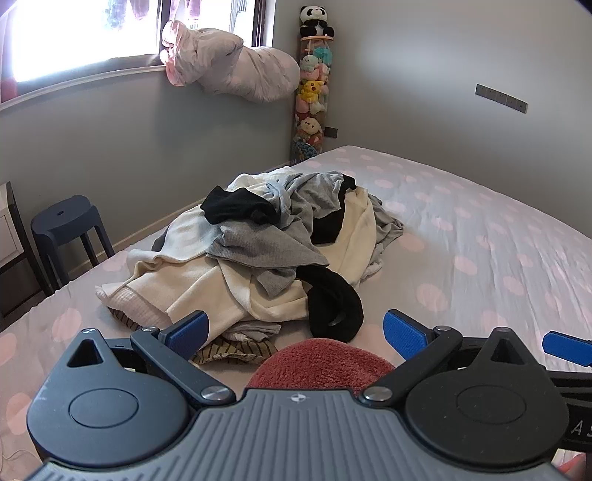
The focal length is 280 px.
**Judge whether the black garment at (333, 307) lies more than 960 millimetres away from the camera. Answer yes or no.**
no

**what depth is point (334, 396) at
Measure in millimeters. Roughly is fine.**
60 millimetres

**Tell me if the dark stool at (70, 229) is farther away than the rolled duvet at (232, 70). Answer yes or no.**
no

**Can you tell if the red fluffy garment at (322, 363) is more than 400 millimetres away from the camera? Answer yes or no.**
no

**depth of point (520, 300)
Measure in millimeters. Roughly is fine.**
489 millimetres

